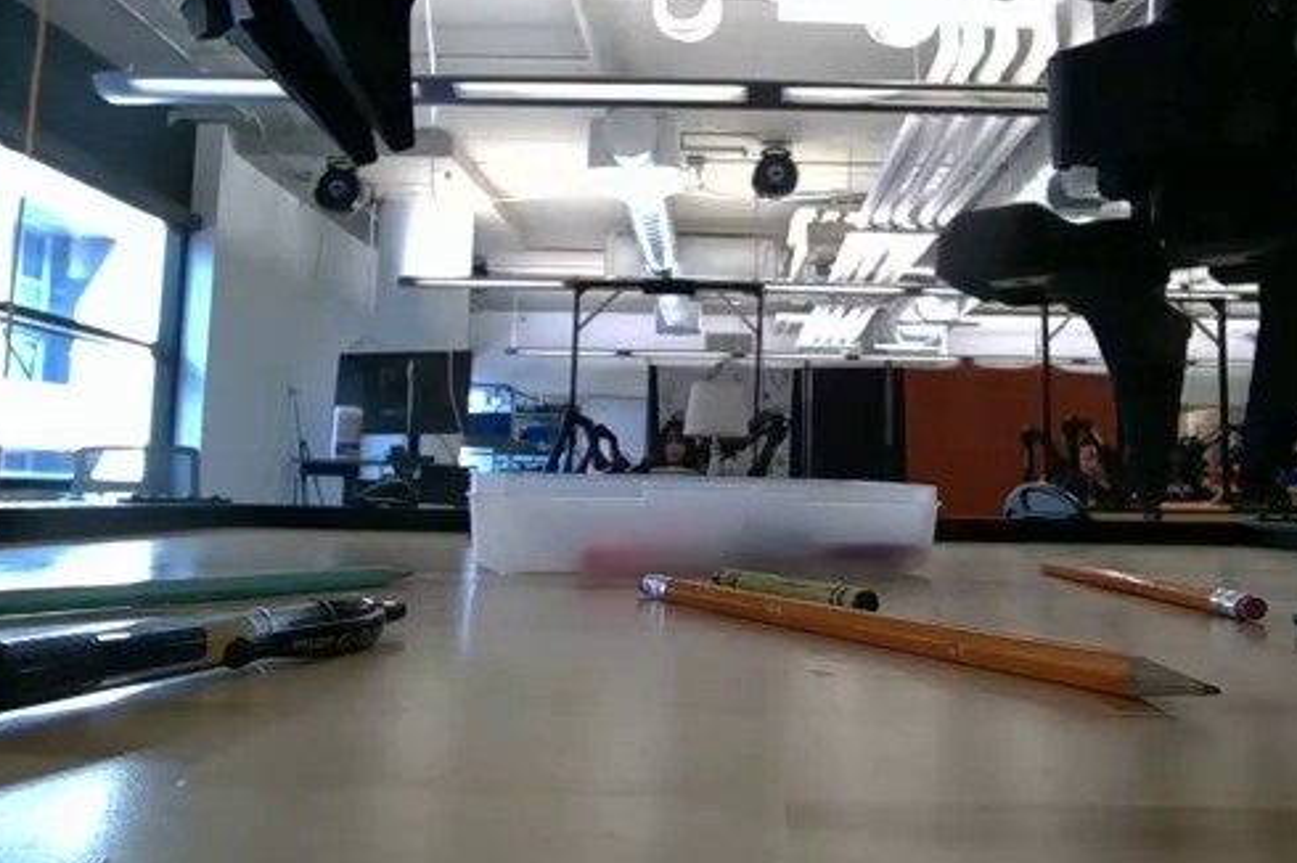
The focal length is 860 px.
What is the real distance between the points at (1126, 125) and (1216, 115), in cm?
2.1
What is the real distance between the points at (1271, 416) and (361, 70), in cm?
35.6
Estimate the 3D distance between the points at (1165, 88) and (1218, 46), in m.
0.014
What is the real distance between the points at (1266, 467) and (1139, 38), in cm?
12.9
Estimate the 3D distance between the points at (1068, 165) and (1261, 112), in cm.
5.0
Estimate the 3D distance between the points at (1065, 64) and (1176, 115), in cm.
3.5
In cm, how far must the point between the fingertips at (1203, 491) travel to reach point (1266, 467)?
2.0
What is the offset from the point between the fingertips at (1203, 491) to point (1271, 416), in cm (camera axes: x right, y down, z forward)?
1.0, -2.3, -1.8
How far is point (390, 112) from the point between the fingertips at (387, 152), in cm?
3.2
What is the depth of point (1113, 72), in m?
0.232
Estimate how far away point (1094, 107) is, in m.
0.237
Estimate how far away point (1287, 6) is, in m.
0.210
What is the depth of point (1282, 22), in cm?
21.0
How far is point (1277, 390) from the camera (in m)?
0.252
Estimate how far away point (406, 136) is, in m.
0.379
